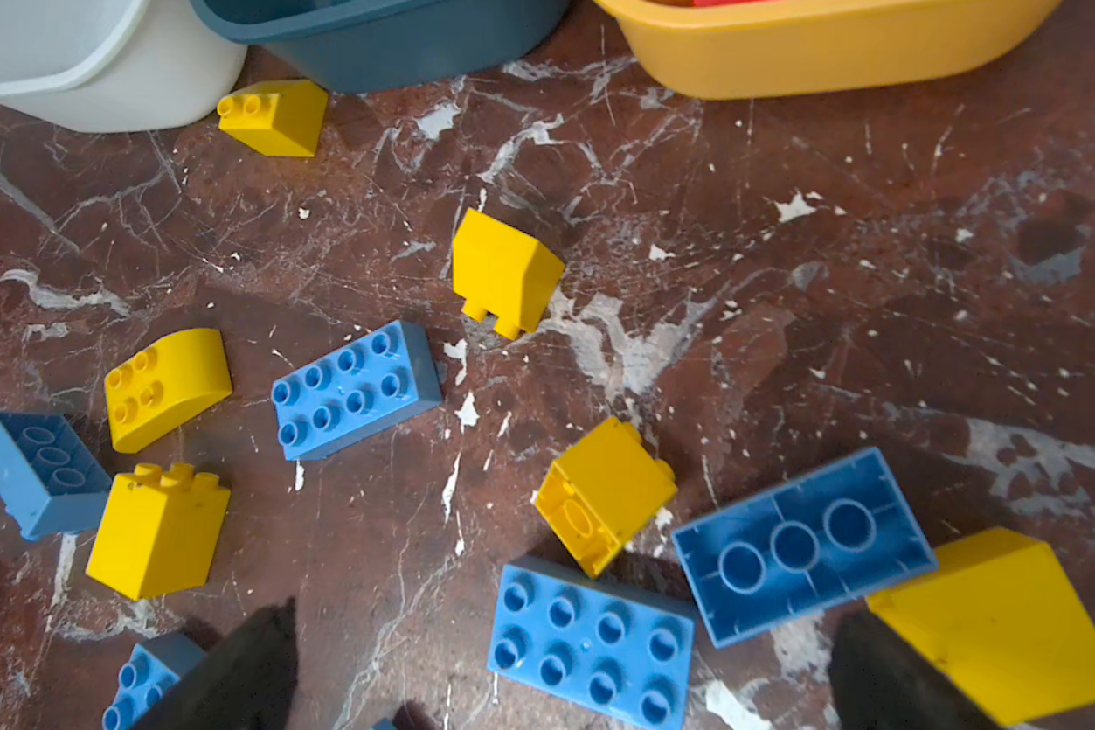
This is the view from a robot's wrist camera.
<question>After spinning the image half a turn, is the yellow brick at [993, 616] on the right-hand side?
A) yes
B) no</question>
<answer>B</answer>
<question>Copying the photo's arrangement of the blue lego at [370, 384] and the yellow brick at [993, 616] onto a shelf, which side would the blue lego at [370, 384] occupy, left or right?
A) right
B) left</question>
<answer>B</answer>
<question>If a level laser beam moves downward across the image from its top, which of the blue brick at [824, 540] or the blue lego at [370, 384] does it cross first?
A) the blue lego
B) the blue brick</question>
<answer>A</answer>
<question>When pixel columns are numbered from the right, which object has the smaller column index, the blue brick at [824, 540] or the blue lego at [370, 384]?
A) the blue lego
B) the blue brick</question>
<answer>B</answer>
